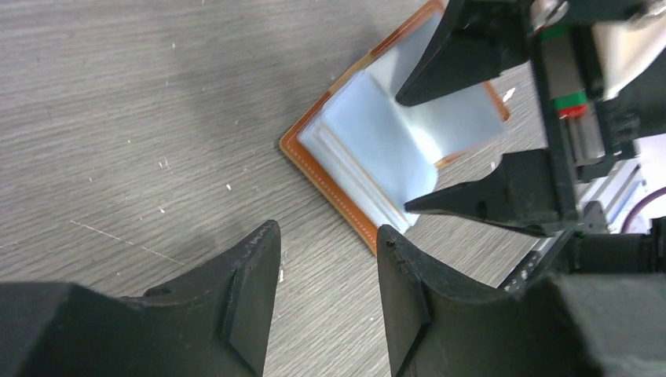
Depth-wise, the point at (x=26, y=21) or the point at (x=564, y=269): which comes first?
point at (x=26, y=21)
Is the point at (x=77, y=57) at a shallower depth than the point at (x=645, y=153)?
Yes
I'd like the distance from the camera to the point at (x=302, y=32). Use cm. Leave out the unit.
21.9
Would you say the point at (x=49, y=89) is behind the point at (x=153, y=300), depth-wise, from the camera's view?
Yes
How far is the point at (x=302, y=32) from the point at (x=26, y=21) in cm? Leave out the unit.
13.8
